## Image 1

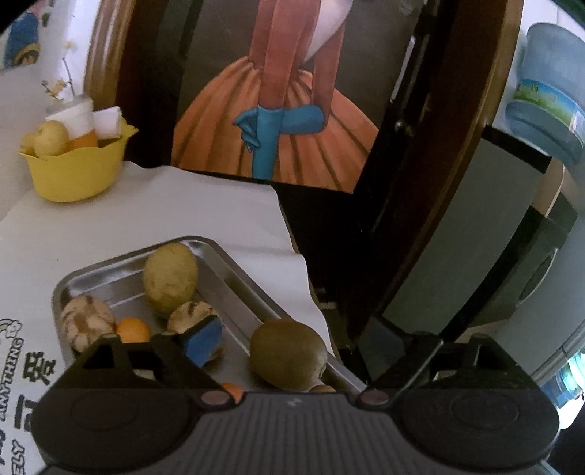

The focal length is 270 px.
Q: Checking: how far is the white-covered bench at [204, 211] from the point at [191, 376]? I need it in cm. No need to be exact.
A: 36 cm
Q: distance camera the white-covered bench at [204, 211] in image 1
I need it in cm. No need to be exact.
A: 40 cm
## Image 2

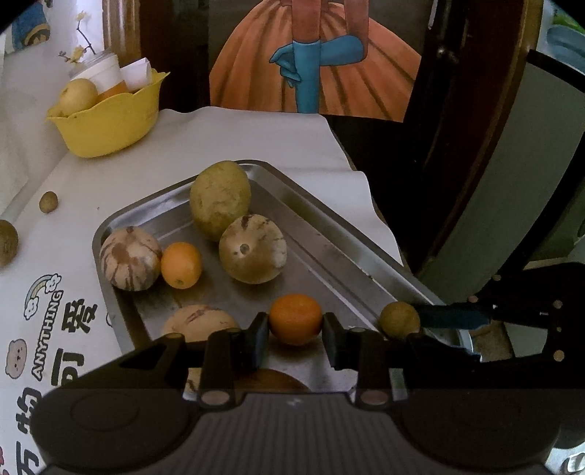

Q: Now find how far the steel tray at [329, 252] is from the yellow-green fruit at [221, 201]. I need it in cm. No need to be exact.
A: 10 cm
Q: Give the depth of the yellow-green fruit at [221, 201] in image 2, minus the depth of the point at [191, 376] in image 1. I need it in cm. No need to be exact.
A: 14 cm
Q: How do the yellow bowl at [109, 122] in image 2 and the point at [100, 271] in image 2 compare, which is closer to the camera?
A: The point at [100, 271] in image 2
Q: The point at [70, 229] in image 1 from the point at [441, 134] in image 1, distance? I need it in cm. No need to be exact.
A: 90 cm
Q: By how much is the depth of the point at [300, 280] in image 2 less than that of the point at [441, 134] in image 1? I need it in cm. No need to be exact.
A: 46 cm
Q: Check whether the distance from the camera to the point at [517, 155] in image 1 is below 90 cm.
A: Yes
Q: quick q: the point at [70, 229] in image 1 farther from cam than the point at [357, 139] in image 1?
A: No
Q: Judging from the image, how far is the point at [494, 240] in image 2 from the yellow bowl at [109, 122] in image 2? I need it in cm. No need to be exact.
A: 86 cm
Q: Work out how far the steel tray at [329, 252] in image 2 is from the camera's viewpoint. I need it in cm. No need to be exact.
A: 23 cm
